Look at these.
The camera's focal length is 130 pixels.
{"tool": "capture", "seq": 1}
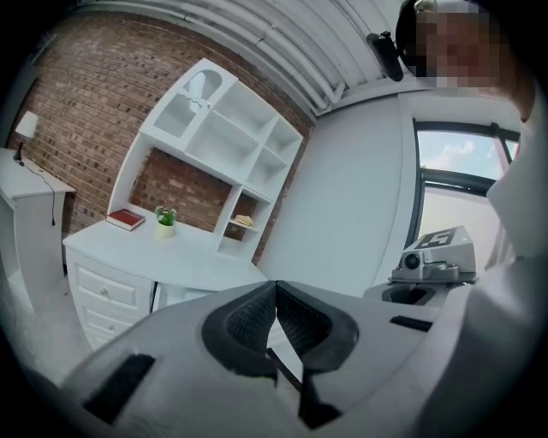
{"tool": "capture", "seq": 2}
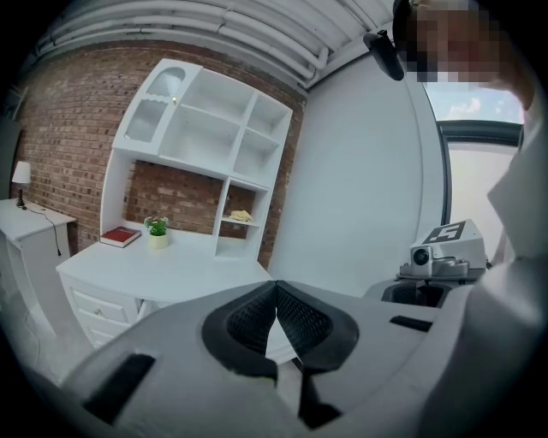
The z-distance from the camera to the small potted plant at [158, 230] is 59.4 cm.
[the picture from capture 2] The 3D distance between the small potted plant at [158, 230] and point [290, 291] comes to 85.2 cm.
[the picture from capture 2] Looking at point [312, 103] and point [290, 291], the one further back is point [312, 103].
